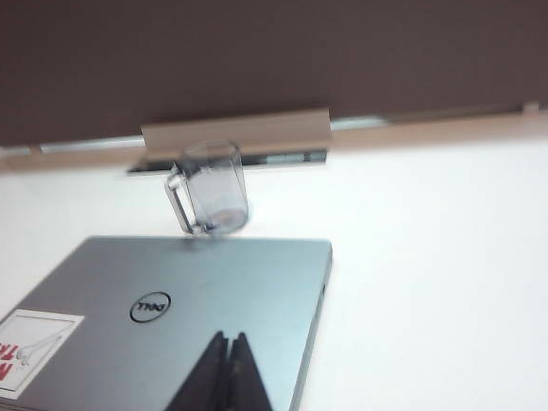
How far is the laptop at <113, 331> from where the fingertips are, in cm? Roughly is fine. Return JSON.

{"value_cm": 35}

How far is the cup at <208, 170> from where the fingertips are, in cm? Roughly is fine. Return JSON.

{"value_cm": 41}

